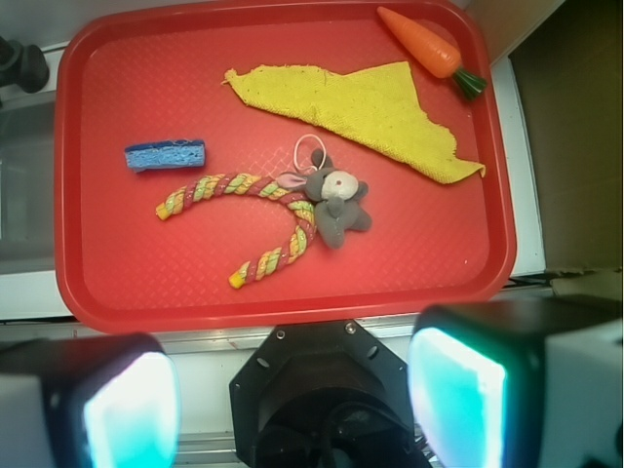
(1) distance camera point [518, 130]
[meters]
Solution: 0.301 meters.
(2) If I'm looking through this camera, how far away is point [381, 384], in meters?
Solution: 0.250 meters.
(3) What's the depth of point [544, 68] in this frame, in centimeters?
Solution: 26.6 centimeters.
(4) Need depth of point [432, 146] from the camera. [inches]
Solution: 11.3 inches.
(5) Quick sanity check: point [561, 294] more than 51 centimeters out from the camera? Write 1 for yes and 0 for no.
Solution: 0
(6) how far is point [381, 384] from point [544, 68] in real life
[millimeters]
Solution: 312 millimeters.
